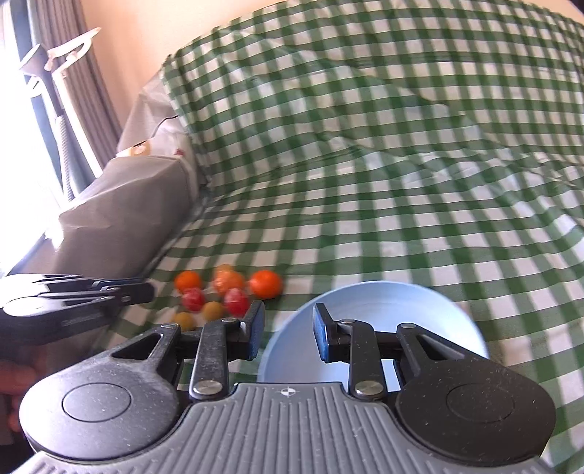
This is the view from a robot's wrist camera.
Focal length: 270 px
Q1. Depth comparison between pixel 333,126 and pixel 304,276: which is farther? Tell me briefly.
A1. Checking pixel 333,126 against pixel 304,276, the farther from the camera turns out to be pixel 333,126.

Q2. Between pixel 451,201 and pixel 195,131, which is at greater depth? Tell me briefly.
A2. Comparing pixel 451,201 with pixel 195,131, the object at greater depth is pixel 195,131.

Q3. What is the depth value of pixel 181,43? No need to be exact. Tell me briefly.
A3. Measured from the camera, pixel 181,43 is 25 inches away.

Q4. what is distance between pixel 168,313 and pixel 181,43
No need to be exact. Tell me briefly.
A4. The 3D distance between pixel 168,313 and pixel 181,43 comes to 32 inches.

